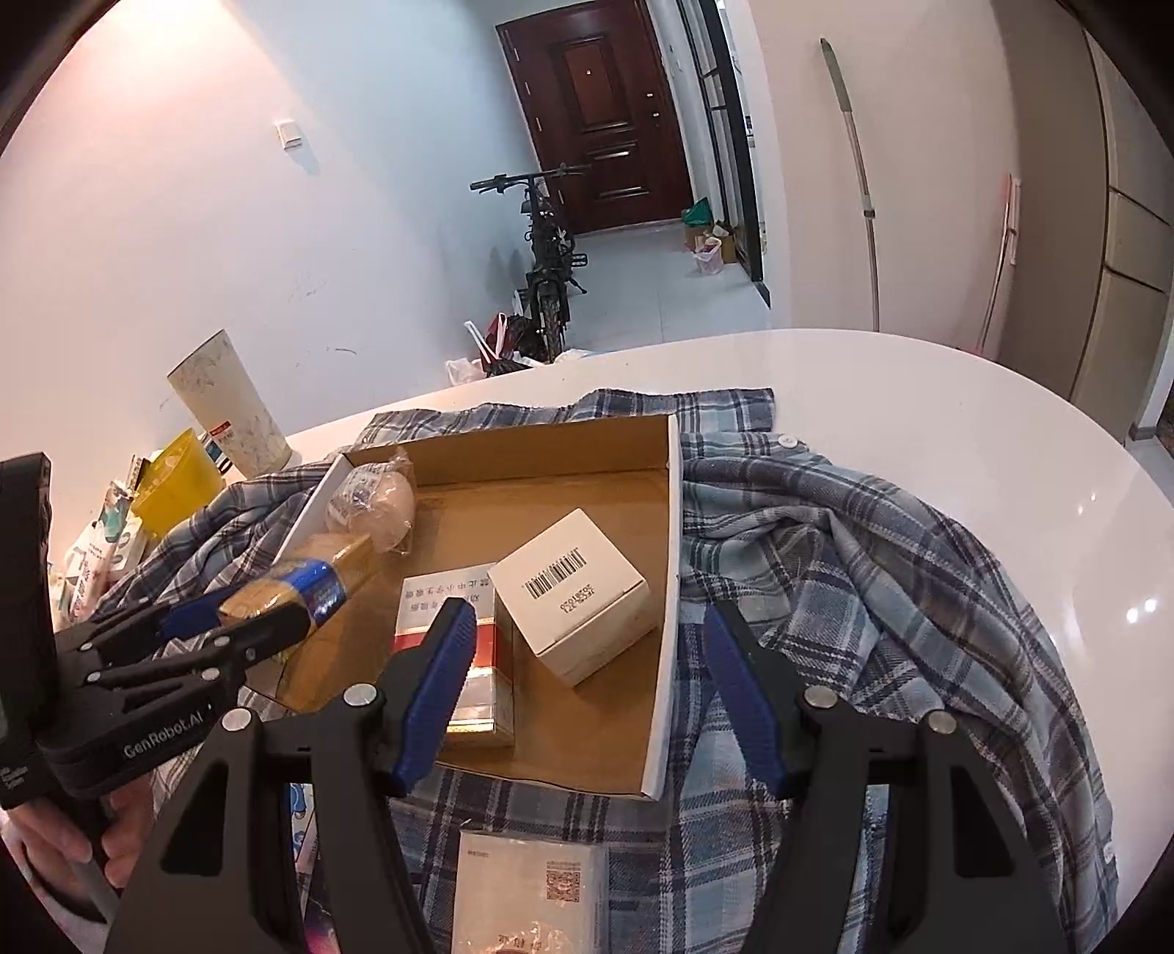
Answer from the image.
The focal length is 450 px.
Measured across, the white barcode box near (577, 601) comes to 5.0 cm.
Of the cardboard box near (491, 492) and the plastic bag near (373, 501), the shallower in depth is the plastic bag.
